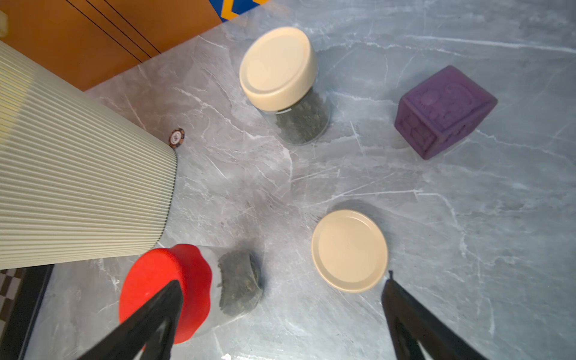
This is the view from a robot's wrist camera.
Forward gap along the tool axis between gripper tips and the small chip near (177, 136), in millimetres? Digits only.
333
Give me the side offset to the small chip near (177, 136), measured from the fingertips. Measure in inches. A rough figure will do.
8 to the left
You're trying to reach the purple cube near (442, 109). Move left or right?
right
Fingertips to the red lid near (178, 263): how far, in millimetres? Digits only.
102
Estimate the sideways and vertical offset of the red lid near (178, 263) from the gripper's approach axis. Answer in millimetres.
81 to the left, then 39 down
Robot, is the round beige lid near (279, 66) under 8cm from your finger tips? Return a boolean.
false
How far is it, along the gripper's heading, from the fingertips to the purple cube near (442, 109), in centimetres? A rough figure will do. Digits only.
14
